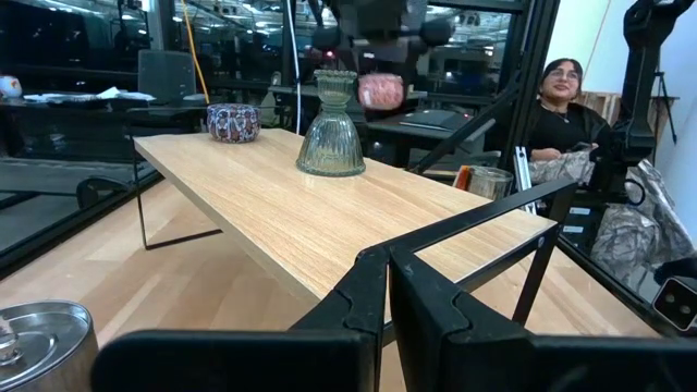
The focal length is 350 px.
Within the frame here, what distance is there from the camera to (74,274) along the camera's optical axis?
0.397 m

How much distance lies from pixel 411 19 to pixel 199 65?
3464mm

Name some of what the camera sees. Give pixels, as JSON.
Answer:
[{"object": "person", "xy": [561, 109]}]

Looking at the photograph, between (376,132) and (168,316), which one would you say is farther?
(376,132)

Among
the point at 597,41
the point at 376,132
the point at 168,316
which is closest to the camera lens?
the point at 168,316

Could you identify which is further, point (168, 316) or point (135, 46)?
point (135, 46)

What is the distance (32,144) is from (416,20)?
4119mm

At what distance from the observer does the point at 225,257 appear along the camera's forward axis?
458mm

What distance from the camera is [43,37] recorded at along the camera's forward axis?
3.108 metres

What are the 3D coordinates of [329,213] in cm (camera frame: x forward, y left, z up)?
(24.0, 1.5, -1.0)

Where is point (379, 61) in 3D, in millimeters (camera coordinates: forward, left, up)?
(476, -38, 187)

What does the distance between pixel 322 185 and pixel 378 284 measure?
0.726 feet

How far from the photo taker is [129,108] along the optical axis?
1958 mm

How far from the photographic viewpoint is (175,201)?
2.006ft

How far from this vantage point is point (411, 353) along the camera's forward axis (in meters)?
0.079

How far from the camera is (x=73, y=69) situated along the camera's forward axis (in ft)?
10.613

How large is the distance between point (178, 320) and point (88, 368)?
0.152 metres

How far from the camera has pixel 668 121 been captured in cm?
344.0
